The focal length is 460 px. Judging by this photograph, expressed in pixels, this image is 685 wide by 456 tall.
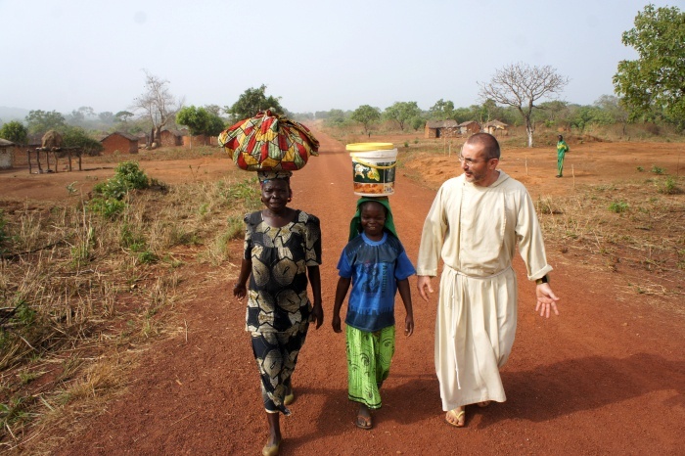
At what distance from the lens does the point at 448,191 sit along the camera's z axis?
9.72ft

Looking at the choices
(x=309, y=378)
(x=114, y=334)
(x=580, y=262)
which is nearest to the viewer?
(x=309, y=378)

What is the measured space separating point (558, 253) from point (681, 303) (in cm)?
188

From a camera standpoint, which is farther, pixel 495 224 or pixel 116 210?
pixel 116 210

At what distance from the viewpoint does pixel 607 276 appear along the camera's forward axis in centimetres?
580

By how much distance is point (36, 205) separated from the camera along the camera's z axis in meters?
11.2

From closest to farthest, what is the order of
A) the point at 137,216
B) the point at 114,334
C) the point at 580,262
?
the point at 114,334 → the point at 580,262 → the point at 137,216

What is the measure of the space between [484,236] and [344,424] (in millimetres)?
1529

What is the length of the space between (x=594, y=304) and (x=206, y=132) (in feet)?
121

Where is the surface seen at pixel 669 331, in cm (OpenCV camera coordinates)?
(305, 96, 431)

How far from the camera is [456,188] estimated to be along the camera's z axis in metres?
2.94

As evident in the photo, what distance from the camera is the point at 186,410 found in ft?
10.6

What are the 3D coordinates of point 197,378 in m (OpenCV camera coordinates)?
(-1.14, 1.18, 3.64)

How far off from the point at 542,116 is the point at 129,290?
192 ft

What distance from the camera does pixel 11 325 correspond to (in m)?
4.17

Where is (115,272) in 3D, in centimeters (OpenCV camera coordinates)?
(-283, 56, 579)

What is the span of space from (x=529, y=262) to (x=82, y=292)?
4.75 m

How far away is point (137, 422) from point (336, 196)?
9.00 meters

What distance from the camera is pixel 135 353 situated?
13.1 feet

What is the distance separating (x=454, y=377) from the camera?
3.00 meters

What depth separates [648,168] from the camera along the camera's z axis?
678 inches

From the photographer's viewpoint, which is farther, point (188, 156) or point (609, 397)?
point (188, 156)

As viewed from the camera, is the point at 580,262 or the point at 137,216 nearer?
the point at 580,262
